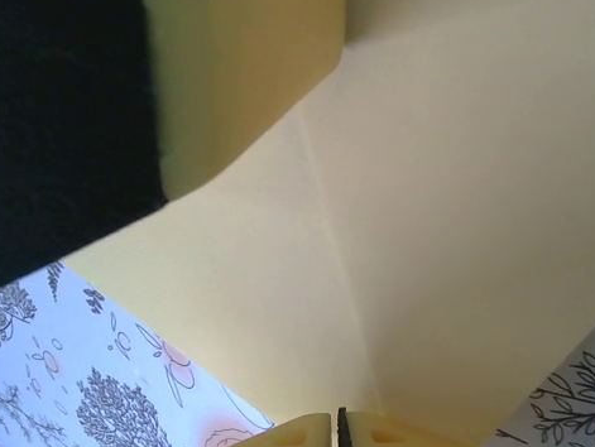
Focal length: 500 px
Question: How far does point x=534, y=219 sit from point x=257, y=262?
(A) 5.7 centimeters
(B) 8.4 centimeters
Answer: A

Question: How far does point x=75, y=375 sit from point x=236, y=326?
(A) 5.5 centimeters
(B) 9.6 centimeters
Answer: B

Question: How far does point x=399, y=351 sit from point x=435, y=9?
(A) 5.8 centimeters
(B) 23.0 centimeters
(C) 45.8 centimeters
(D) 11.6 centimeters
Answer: A

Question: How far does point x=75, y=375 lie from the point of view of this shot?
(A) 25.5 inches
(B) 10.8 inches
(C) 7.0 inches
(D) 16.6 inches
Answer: C

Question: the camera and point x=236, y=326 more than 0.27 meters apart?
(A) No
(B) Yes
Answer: A

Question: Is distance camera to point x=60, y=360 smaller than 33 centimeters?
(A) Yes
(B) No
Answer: A

